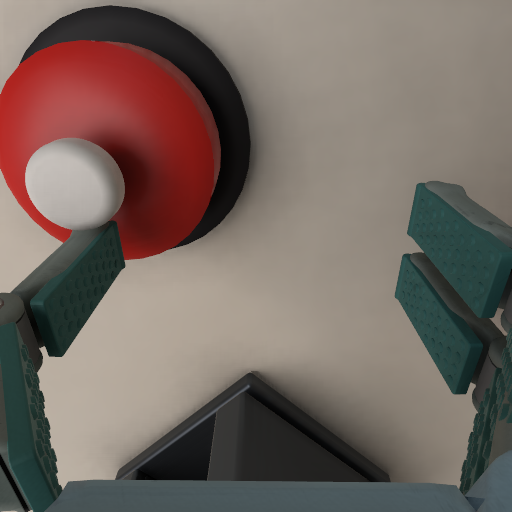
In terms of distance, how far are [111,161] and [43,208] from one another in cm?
2.5

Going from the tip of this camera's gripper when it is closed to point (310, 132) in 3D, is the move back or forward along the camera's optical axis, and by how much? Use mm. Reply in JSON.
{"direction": "forward", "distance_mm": 41}

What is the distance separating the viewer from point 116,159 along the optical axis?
0.444 ft

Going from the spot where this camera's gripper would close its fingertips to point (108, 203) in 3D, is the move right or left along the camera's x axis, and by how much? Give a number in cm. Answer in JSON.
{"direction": "left", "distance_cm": 4.7}

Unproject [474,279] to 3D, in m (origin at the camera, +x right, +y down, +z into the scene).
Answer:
(0.053, 0.006, 0.094)

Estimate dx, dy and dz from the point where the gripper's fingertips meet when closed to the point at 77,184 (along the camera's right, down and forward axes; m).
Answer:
(-0.055, -0.020, -0.016)

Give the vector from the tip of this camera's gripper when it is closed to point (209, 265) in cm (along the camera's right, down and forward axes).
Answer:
(-2.6, 0.6, 7.3)

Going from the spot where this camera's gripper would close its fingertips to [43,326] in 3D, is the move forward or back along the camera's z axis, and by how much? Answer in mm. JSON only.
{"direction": "back", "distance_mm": 34}

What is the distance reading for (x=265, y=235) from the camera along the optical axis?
0.195 metres

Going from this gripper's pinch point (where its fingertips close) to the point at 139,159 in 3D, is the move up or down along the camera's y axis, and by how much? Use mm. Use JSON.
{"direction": "up", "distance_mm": 33}

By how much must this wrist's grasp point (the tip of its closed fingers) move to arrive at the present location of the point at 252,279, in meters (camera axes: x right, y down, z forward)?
(-0.004, 0.013, 0.077)

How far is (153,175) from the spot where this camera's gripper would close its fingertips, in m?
0.048

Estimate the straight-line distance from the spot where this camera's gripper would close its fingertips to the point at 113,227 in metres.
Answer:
0.051

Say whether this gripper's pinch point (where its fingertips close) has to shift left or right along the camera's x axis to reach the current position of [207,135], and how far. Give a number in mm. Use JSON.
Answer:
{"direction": "left", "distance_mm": 19}

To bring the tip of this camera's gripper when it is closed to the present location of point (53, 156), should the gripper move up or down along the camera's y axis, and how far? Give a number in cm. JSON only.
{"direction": "up", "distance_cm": 2.8}

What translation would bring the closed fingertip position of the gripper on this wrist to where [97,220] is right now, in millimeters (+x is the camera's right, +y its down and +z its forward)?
(-51, -10, -10)

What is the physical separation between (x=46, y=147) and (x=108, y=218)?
0.026 m

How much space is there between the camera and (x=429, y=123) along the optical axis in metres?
0.168

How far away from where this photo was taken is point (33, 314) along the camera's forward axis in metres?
0.100
